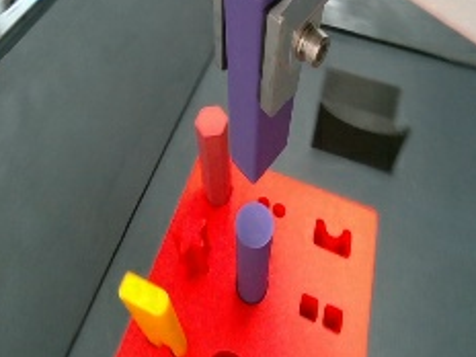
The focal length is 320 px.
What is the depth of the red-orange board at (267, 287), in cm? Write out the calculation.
True size ~ 23.4 cm
Edge pixels: (152, 279), (371, 296)
Size in the image = sqrt((371 - 152)**2 + (296 - 279)**2) = 220 px
Depth = focal length * true size / size in the image = 320 * 23.4 / 220 = 34.0 cm
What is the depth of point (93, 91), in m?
0.425
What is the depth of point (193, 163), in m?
0.484
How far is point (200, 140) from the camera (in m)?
0.327
